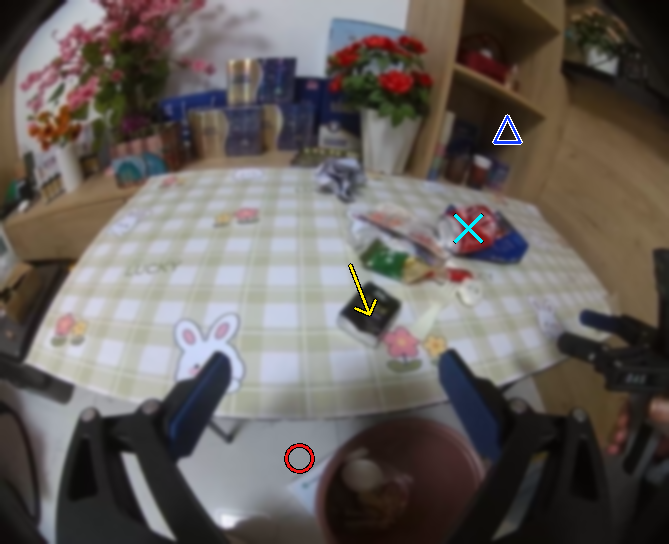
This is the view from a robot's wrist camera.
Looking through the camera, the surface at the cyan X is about 378 mm away.
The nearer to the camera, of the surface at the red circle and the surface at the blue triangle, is the surface at the red circle.
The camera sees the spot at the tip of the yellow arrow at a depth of 263 mm.
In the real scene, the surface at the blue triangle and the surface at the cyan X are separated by 753 mm, point to point.
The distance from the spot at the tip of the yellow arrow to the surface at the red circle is 528 mm.
